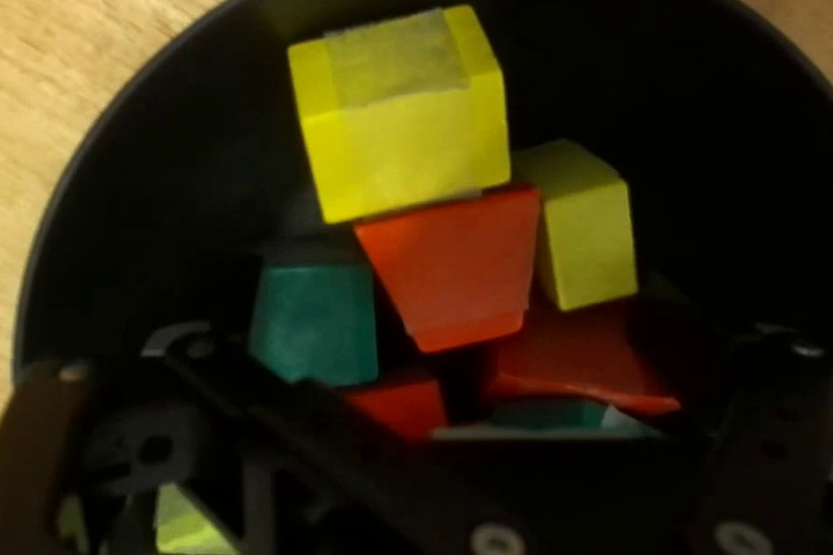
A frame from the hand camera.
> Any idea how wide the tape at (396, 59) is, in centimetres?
2.4 centimetres
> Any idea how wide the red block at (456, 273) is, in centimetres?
3.4 centimetres
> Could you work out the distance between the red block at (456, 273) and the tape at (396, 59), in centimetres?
4.8 centimetres
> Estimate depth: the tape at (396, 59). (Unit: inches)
5.1 inches
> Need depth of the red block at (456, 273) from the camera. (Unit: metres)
0.147 metres
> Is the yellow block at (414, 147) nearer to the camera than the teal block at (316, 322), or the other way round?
the yellow block
